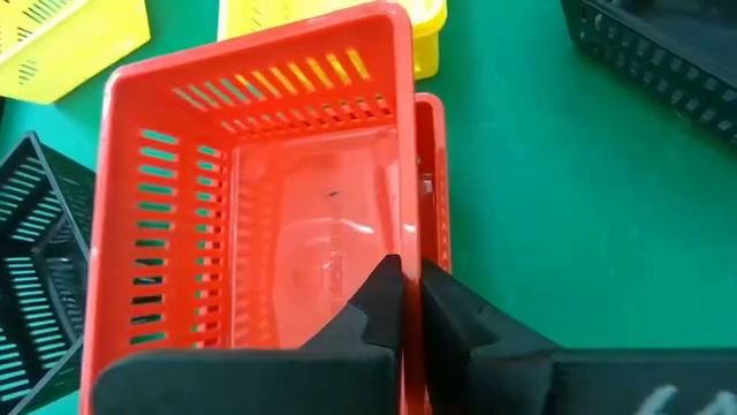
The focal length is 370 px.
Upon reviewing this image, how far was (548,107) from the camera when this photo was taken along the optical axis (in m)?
0.204

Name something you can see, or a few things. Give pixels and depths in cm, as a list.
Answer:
- red basket (255, 208): 17.1 cm

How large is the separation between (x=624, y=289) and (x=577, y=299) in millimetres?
21

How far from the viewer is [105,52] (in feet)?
1.005

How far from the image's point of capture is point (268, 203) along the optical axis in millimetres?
170

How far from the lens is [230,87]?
0.455 ft

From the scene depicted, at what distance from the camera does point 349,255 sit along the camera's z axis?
15.5 cm

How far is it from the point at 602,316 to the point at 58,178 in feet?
1.064

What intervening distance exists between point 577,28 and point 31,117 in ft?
1.507

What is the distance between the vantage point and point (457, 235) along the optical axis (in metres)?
0.207

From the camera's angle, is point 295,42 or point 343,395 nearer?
point 343,395

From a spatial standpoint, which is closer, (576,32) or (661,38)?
(661,38)

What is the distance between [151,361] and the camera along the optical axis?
0.035 m

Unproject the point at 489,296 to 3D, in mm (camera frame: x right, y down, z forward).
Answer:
(62, 45, 197)

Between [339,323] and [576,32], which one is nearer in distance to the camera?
[339,323]

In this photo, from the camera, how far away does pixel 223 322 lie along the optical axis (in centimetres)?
16.2

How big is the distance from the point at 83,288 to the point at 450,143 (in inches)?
11.70

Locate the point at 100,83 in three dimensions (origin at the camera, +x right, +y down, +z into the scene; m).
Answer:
(-0.241, -0.114, 0.328)
